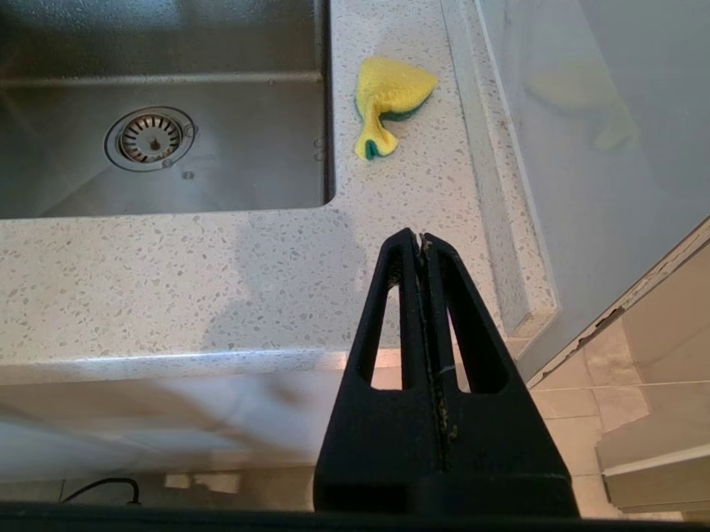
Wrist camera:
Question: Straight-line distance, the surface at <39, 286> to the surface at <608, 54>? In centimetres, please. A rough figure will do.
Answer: 34 centimetres

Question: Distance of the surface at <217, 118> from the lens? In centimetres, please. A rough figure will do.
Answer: 67 centimetres

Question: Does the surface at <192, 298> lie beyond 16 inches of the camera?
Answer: No

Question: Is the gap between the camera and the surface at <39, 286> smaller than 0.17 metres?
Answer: No

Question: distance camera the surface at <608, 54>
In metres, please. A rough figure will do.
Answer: 0.20 metres

